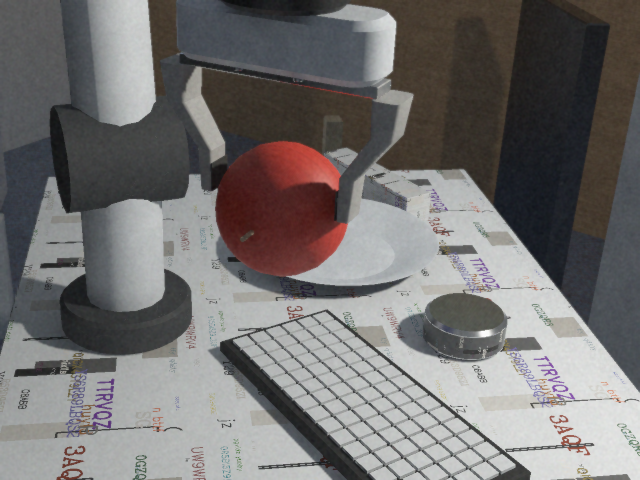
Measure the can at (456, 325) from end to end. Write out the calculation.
Actual span ≈ 8.2 cm
Edges: (424, 320), (505, 333)
Apparent span = √((505 − 424)² + (333 − 320)²) = 82 px
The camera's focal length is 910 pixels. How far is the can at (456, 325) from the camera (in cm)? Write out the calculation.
Depth = focal length × actual span / apparent span = 910 × 8.2 / 82 = 91.0 cm
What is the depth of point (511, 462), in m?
0.76
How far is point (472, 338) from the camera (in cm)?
90.6
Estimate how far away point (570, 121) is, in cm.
224.7
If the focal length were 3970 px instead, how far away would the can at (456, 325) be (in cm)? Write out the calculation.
Depth = focal length × actual span / apparent span = 3970 × 8.2 / 82 = 397.0 cm
